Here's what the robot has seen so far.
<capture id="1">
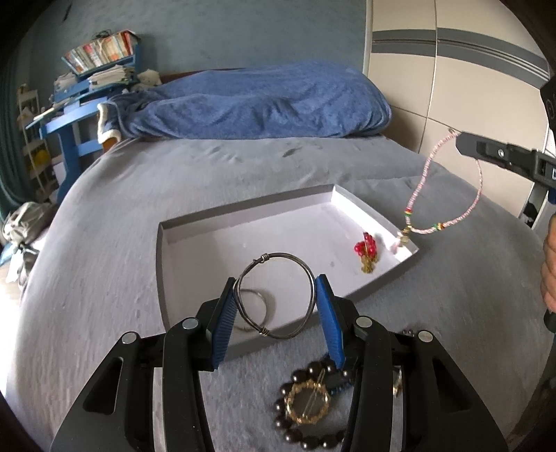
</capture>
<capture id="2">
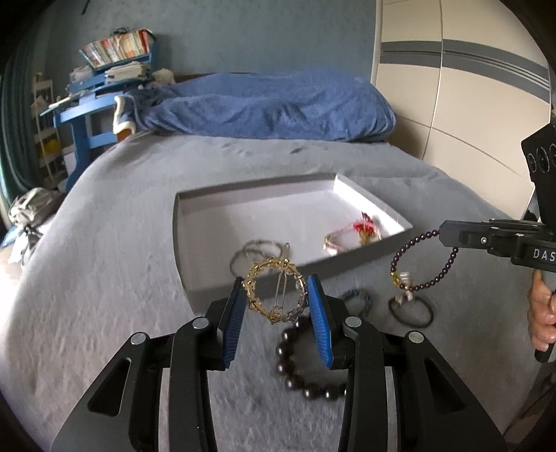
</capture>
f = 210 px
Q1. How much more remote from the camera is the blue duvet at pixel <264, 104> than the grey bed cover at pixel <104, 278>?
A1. 66.3 cm.

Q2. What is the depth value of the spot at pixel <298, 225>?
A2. 30.1 cm.

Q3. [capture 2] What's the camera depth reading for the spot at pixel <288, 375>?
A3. 13.2 cm.

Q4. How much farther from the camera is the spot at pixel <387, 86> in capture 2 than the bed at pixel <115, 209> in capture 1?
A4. 109.8 cm.

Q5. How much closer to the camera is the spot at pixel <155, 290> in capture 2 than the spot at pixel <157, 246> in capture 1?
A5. 3.2 cm.

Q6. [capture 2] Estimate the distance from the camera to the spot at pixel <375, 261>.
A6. 25.0 cm.

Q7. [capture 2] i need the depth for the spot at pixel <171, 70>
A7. 115.6 cm.

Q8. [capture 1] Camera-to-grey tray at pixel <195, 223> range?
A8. 28.0 cm.

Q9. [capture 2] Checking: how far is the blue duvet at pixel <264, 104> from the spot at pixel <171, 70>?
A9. 105.0 cm.

